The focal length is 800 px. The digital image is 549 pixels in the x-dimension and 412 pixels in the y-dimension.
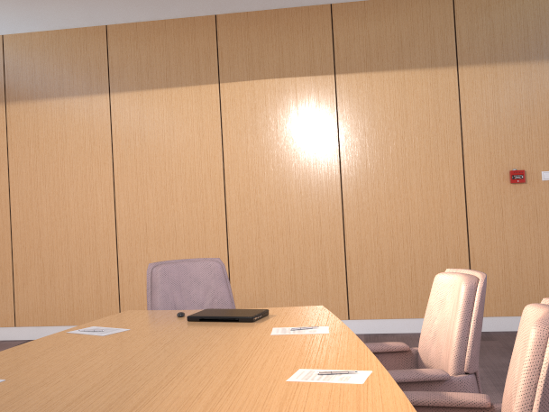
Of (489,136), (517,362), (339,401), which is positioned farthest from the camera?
(489,136)

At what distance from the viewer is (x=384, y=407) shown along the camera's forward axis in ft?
6.91

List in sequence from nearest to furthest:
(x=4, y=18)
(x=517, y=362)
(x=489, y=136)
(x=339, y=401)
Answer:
(x=339, y=401) < (x=517, y=362) < (x=489, y=136) < (x=4, y=18)

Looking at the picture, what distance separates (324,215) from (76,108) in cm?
262

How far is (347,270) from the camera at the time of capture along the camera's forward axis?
7.42 metres

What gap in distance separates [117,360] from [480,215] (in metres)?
5.07

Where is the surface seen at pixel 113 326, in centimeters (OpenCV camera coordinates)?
(-73, 55, 359)

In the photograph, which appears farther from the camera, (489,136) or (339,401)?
(489,136)

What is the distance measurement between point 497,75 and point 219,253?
2.98m

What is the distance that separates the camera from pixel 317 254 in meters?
7.45

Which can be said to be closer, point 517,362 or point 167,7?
point 517,362

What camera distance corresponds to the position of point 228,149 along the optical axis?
7.52 metres

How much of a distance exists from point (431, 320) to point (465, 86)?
420 cm

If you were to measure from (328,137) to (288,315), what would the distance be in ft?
12.8

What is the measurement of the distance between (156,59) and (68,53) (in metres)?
0.89

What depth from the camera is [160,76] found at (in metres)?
7.57

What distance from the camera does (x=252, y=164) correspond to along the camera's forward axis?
295 inches

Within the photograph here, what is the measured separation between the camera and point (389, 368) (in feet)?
11.9

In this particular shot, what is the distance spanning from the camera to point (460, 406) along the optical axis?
2671 millimetres

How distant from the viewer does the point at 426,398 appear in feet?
8.87

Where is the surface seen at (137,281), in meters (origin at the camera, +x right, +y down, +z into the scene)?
(-1.32, 0.73, 7.63)

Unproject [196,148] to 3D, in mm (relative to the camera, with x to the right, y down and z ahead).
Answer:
(-745, -548, 7548)
